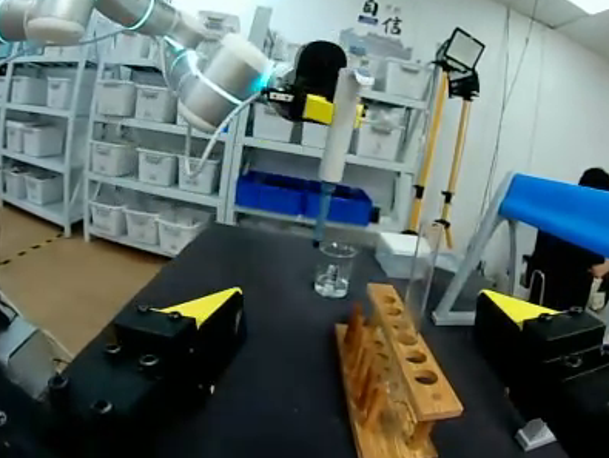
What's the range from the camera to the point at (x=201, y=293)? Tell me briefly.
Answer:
The point at (x=201, y=293) sits about 1.6 ft away.
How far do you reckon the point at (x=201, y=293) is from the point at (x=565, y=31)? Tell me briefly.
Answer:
About 11.9 ft apart.
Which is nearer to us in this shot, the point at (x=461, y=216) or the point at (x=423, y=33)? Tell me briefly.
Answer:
The point at (x=423, y=33), I think.
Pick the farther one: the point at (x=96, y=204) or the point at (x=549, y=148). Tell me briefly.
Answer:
The farther one is the point at (x=549, y=148).
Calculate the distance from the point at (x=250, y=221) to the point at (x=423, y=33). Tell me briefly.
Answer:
roughly 6.7 ft
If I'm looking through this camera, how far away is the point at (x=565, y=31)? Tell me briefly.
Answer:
Maybe 6.5 ft.
